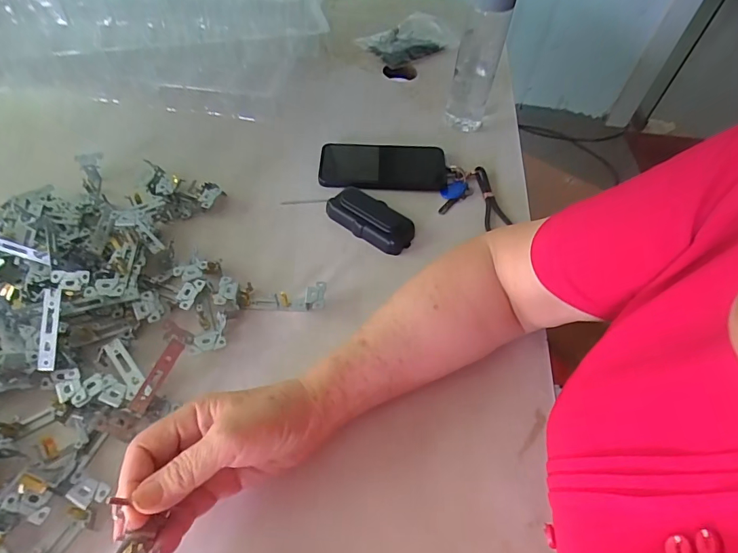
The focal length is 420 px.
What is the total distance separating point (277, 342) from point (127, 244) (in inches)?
7.39

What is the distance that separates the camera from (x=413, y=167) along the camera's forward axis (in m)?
0.621

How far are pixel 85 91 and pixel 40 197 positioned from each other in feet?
0.453

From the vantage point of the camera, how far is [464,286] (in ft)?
1.227

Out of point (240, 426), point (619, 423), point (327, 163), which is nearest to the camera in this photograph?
point (619, 423)

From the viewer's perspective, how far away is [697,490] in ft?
0.658

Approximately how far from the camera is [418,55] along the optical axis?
772 mm

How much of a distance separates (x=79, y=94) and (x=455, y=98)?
0.502m

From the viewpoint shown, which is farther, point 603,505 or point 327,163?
point 327,163

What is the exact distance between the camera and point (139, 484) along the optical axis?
26.7 cm

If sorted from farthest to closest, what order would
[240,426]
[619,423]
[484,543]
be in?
[484,543] > [240,426] > [619,423]

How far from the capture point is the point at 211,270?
44.7 cm

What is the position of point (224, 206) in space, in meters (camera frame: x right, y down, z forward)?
(-0.174, -0.085, 0.512)

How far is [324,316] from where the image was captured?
43.6 cm

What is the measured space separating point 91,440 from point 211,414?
0.433ft

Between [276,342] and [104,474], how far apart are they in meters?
0.172

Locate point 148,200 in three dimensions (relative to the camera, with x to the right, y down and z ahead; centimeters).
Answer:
(-25.4, -8.7, 48.8)

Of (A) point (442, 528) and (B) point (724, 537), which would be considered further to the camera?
(A) point (442, 528)

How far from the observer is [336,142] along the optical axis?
1.939ft

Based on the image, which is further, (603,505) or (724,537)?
(603,505)

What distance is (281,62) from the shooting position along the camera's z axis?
53.0cm

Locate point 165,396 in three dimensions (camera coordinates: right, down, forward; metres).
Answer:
(-0.179, 0.106, 0.372)

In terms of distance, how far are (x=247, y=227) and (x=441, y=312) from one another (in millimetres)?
259
